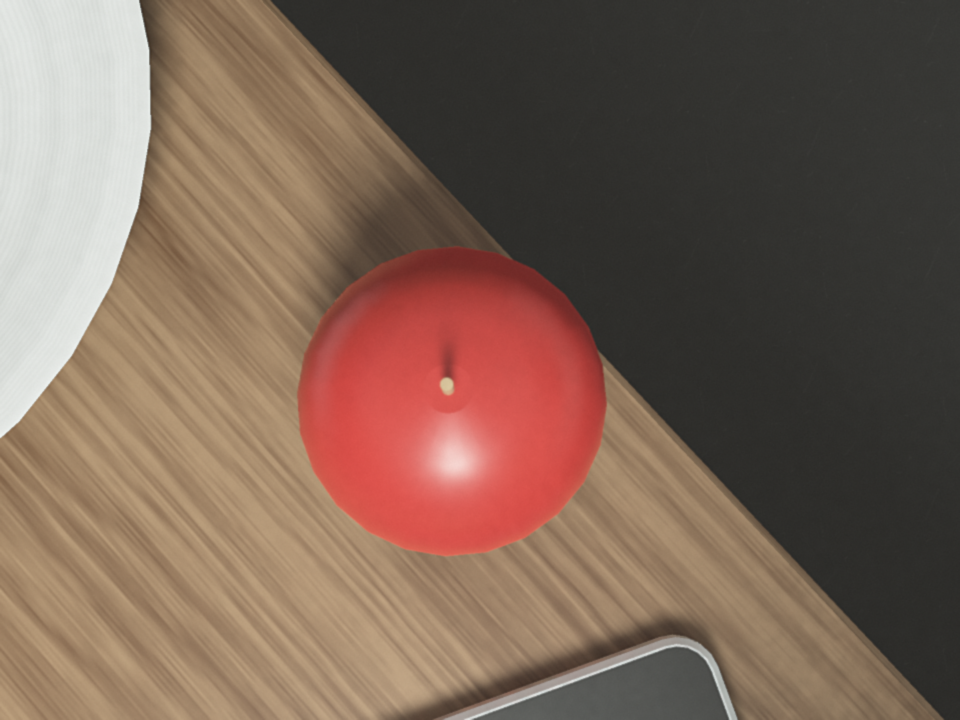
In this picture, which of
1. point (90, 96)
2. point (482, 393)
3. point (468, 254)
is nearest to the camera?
point (482, 393)

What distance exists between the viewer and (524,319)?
0.827ft

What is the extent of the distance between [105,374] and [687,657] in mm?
164

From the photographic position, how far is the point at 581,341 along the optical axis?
26.2 cm

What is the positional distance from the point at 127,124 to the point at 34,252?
1.58 inches

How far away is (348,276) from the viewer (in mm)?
313

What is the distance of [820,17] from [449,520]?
3.739ft

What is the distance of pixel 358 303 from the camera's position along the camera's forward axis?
0.846 feet

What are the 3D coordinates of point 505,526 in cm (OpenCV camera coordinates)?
(0.5, 3.6, 25.8)

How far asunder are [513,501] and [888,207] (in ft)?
3.556

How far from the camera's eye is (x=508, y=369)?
247 mm

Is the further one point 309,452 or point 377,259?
point 377,259

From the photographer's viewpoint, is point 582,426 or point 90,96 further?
point 90,96

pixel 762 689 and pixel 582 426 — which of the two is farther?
pixel 762 689

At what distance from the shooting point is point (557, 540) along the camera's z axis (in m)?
0.306

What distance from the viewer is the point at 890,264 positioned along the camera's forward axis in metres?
1.231

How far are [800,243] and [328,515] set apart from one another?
1.009 m

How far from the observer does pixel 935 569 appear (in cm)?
119.8

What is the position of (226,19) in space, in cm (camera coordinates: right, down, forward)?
(-6.8, -9.1, 32.1)

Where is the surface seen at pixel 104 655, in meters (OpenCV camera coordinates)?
(-0.095, 0.074, 0.303)

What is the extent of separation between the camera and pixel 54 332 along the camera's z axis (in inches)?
11.42

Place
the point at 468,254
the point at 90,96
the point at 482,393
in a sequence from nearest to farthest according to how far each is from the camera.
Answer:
the point at 482,393 → the point at 468,254 → the point at 90,96

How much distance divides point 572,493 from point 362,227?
9.4cm
